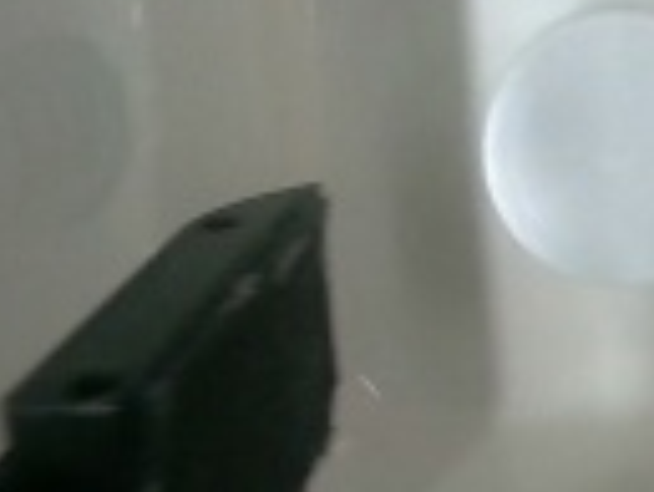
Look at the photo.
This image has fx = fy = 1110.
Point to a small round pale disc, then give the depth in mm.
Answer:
626,144, 209 mm
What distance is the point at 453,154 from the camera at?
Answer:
218 mm
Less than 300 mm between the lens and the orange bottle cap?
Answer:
I don't see the orange bottle cap anywhere in the frame.
